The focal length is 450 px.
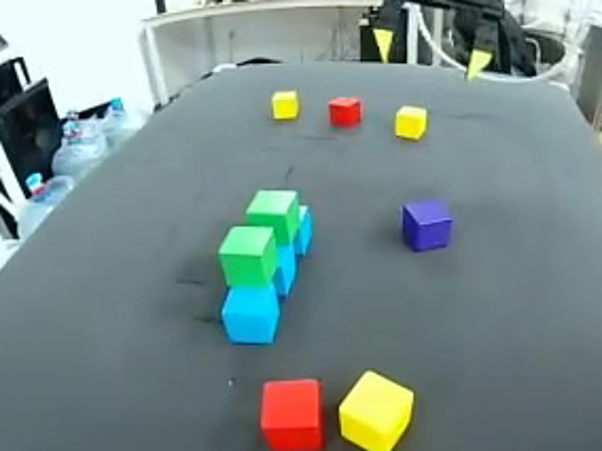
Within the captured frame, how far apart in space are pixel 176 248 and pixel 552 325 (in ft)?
1.050

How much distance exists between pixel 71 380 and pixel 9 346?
0.321ft

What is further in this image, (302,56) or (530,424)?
(302,56)

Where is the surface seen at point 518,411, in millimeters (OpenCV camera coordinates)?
(131, 107, 227)

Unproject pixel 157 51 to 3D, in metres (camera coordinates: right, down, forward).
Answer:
(-1.011, -1.281, 2.910)

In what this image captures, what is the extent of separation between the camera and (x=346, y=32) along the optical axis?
304.6 cm

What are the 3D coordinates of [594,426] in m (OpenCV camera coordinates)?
(0.180, 0.113, 0.208)

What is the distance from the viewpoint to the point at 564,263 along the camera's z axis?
13.01 inches

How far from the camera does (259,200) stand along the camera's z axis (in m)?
0.332

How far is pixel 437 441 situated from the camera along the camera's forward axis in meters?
0.220

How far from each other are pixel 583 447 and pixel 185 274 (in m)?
0.326

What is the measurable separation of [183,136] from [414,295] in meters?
0.438

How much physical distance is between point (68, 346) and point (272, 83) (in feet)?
1.938

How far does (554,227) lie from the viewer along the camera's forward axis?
37.3cm

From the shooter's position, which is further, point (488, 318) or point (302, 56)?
point (302, 56)

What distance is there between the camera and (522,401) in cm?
23.3

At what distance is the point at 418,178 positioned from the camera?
45.4cm

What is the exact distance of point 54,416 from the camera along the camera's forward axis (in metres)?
0.264

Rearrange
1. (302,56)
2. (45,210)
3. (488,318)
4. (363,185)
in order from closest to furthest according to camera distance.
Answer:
(488,318)
(363,185)
(45,210)
(302,56)

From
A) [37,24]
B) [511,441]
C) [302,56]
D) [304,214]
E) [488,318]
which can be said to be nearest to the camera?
[511,441]

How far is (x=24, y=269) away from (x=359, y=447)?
397 mm

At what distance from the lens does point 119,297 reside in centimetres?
35.6

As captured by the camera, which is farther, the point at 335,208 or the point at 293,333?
the point at 335,208
